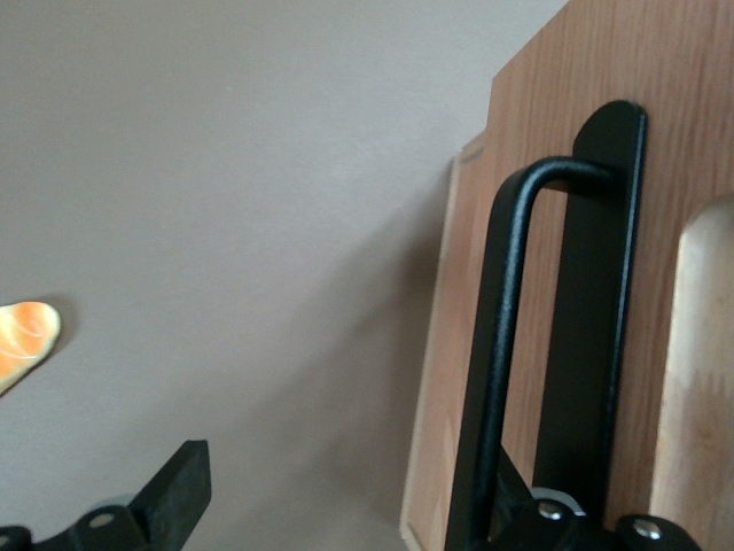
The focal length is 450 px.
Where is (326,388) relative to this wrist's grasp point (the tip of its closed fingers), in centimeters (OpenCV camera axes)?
(-2.5, 3.6, 20.7)

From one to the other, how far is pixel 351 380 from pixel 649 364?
276mm

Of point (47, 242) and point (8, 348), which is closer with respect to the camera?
point (8, 348)

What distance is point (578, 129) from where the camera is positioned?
0.167 m

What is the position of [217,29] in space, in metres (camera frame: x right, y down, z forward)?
(-0.123, -0.203, 0.356)

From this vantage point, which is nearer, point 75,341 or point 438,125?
point 75,341

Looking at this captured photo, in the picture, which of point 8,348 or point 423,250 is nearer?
point 8,348

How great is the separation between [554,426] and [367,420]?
247 millimetres

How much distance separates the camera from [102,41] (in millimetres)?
339

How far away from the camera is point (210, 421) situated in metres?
0.351

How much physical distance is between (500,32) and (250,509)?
0.467m

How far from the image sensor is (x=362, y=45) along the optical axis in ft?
1.247

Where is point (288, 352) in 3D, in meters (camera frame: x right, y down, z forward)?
(-0.067, 0.058, 0.364)

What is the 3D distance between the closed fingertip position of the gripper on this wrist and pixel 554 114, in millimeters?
153

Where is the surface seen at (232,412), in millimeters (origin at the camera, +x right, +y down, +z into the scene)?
(-110, 104, 355)

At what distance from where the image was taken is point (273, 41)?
36.5cm

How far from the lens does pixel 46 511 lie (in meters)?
0.327

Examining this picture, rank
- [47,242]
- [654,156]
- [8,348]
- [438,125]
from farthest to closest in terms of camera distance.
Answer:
[438,125] → [47,242] → [8,348] → [654,156]

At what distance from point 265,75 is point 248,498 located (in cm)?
34.4

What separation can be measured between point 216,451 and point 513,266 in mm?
314

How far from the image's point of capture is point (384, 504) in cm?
37.9

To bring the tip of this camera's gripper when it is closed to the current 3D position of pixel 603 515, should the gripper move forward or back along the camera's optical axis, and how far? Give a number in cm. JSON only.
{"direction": "back", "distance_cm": 3.5}

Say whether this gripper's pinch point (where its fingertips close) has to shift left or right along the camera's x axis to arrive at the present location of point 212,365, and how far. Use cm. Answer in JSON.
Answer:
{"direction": "left", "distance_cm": 11.3}

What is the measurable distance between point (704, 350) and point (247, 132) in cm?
33.8

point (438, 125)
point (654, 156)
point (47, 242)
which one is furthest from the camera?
point (438, 125)

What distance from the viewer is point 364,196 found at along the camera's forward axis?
0.379 m

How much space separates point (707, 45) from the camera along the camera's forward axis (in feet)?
0.394
